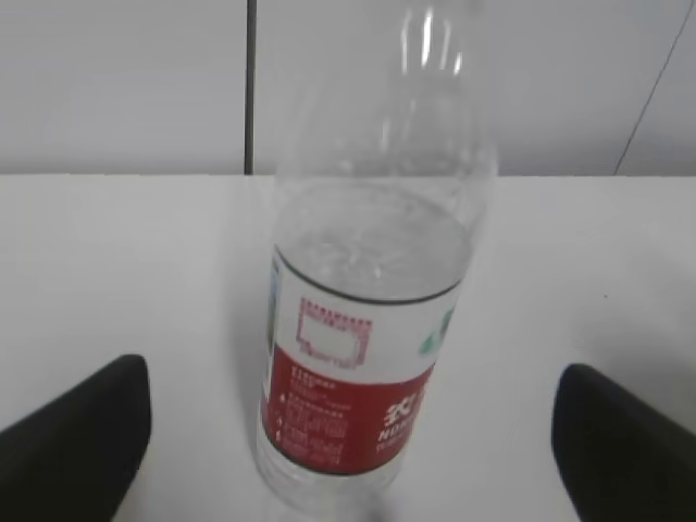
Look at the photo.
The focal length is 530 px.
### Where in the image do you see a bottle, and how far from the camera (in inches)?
<370, 327>, 5.9 inches

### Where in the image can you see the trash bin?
I can't spot any trash bin.

